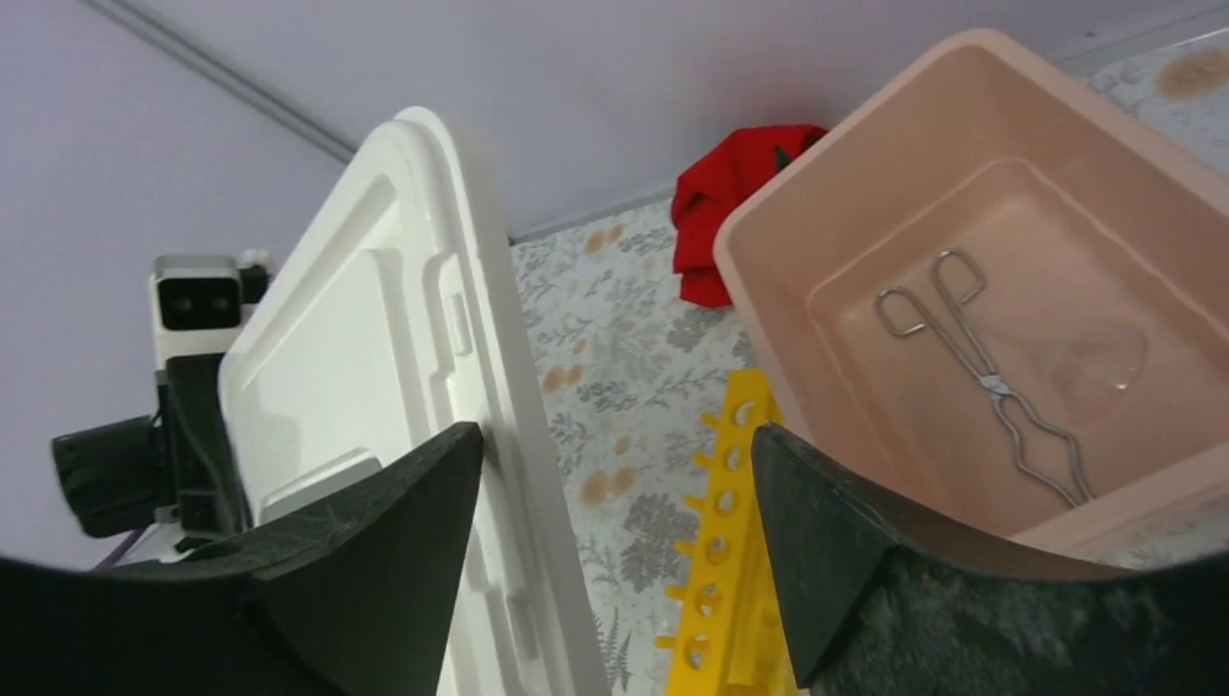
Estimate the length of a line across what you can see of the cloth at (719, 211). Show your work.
Actual size ~ 17.0 cm
Opposite edges: (681, 281), (768, 126)
Size in the image = sqrt((768 - 681)**2 + (281 - 126)**2) = 178 px
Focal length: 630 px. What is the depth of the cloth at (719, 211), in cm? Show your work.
Depth = focal length * actual size / size in the image = 630 * 17.0 / 178 = 60.2 cm
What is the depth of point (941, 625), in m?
0.061
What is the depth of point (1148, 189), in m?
0.292
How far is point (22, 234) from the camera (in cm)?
67.5
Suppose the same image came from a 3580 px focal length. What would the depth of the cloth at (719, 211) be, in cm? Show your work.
Depth = focal length * actual size / size in the image = 3580 * 17.0 / 178 = 341.9 cm
